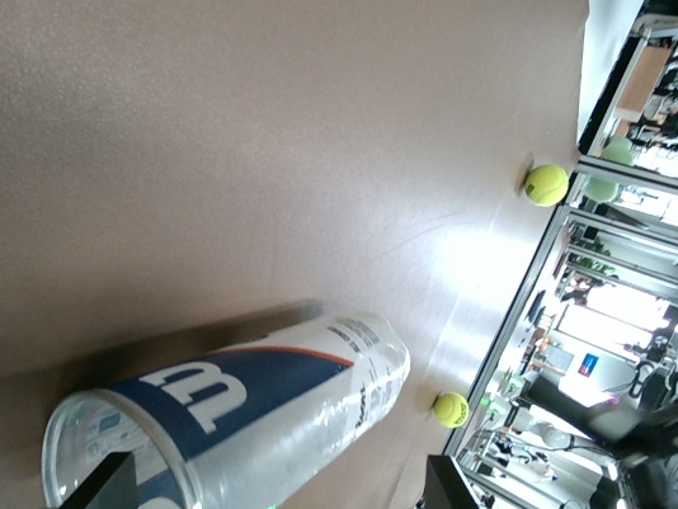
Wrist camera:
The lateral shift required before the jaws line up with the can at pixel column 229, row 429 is 19 mm to the left.
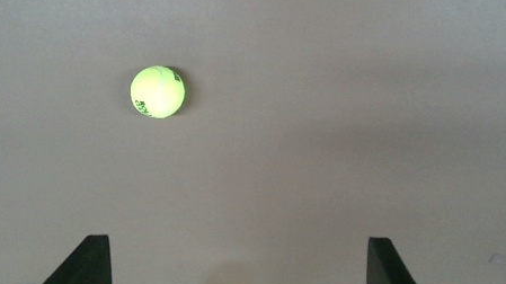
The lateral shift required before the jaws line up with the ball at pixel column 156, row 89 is 128 mm to the left.
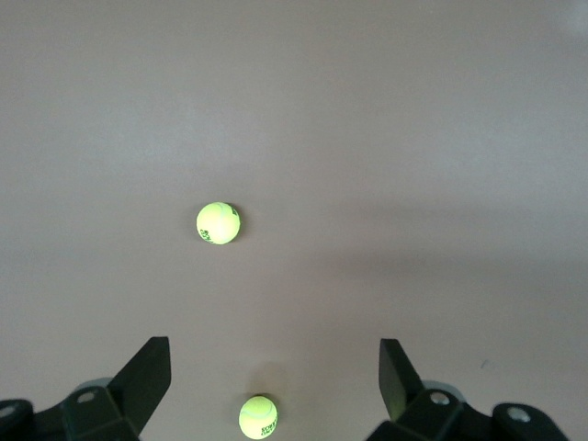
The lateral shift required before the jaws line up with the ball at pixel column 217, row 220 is 114 mm to the left.
